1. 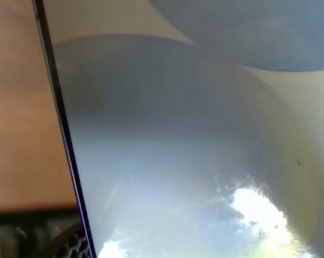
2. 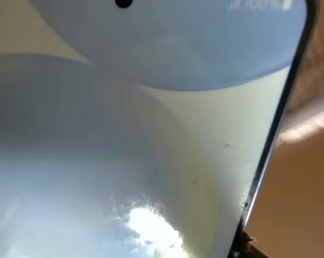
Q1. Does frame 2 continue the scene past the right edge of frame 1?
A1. yes

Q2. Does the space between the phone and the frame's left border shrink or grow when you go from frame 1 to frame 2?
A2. shrink

